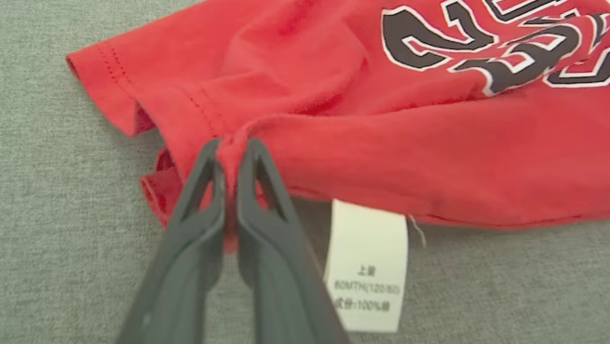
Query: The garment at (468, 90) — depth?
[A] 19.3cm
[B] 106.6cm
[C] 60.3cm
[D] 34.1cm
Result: [A]
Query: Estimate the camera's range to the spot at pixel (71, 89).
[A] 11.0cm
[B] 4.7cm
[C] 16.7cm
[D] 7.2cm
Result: [C]
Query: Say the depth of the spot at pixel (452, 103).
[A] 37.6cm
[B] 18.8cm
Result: [B]
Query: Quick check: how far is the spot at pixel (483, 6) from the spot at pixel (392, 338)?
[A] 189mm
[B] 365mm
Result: [A]
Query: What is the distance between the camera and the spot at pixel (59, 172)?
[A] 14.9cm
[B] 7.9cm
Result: [A]
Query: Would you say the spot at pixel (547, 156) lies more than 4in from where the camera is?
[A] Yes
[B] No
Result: [A]
